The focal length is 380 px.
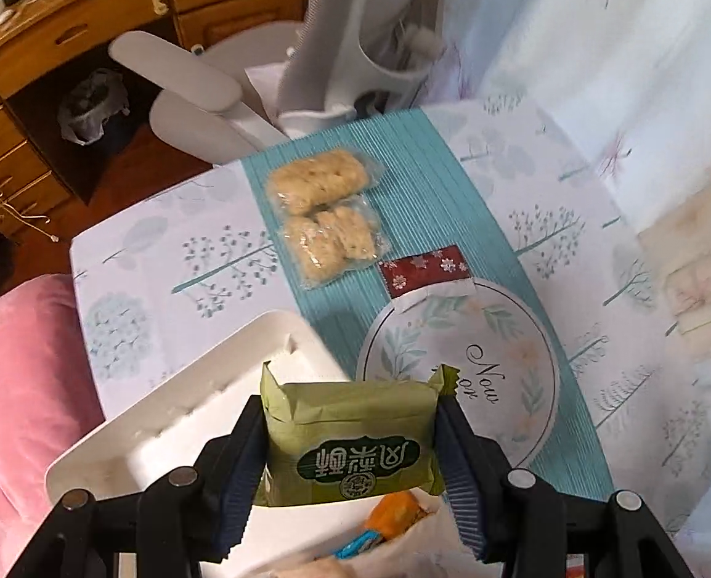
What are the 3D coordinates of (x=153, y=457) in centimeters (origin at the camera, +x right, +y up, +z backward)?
(-17.8, -14.6, -27.6)

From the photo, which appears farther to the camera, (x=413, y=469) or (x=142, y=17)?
(x=142, y=17)

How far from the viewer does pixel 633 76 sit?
1.070ft

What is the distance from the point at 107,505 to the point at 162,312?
29.0cm

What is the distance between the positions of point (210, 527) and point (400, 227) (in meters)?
0.34

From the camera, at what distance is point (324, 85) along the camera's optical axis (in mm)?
459

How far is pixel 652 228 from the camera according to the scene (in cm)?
38.8

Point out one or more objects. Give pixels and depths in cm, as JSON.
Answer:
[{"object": "white bin", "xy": [202, 410], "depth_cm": 29.6}, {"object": "desk", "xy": [553, 188], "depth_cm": 42.6}]

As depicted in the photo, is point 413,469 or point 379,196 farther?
point 379,196

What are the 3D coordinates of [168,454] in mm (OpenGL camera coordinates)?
(-163, -143, -279)

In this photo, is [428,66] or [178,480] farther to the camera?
[428,66]

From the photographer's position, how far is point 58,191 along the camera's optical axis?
3.028ft

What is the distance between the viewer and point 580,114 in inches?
17.25

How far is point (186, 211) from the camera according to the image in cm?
36.1

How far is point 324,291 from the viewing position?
1.138 feet

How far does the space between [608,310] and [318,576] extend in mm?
407

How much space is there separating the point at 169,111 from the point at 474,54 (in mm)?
619

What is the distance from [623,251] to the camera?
411mm
